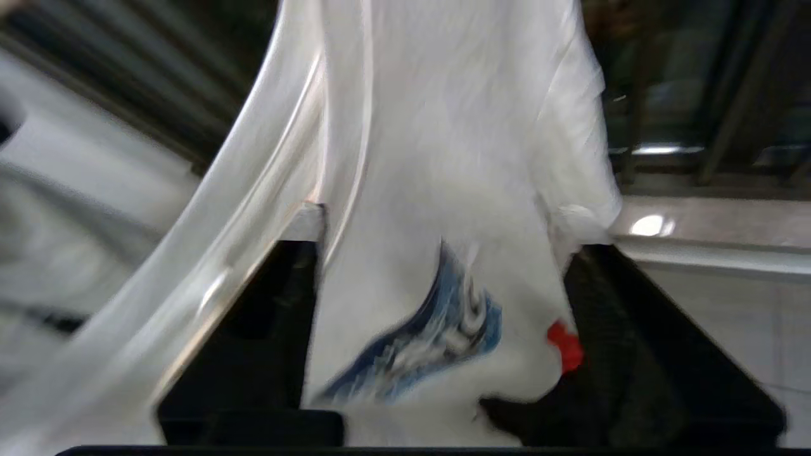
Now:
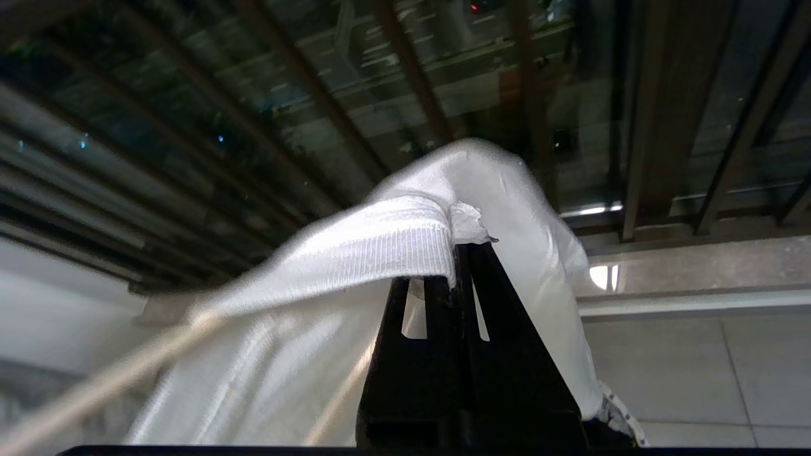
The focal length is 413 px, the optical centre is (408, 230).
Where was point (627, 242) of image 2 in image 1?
[701, 186]
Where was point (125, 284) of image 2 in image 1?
[189, 164]
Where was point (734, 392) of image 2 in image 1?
[772, 355]
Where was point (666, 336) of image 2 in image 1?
[713, 292]
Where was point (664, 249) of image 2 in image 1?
[740, 200]
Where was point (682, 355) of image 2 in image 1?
[725, 312]
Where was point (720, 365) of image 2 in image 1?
[765, 328]
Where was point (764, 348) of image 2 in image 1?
out of view
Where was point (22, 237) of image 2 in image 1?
[104, 104]
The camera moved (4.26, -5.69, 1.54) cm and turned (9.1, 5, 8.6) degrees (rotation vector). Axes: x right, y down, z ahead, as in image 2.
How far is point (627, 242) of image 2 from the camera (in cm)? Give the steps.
Same point in image 1: (701, 186)
Lens distortion: small
Without the rotation = (701, 186) rotated by (-9.1, -5, -8.6) degrees = (643, 214)
Shift in y = 214 - 242 = -28 px
Pixels from centre = 214 - 230 = -16 px
Depth = (focal length * move down - pixels from centre * move ahead) / shift = (413 * (-5.69) - (-16) * 1.54) / (-28) = (-2349.97 - (-24.64)) / (-28) = -2325.33 / (-28) = 83.0 cm
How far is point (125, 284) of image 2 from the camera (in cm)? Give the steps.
Same point in image 1: (189, 164)
Lens distortion: small
Without the rotation = (189, 164) rotated by (-9.1, -5, -8.6) degrees = (139, 266)
Shift in y = 266 - 284 = -18 px
Pixels from centre = 266 - 230 = 36 px
Depth = (focal length * move down - pixels from centre * move ahead) / shift = (413 * (-5.69) - 36 * 1.54) / (-18) = (-2349.97 - 55.44) / (-18) = -2405.41 / (-18) = 133.6 cm
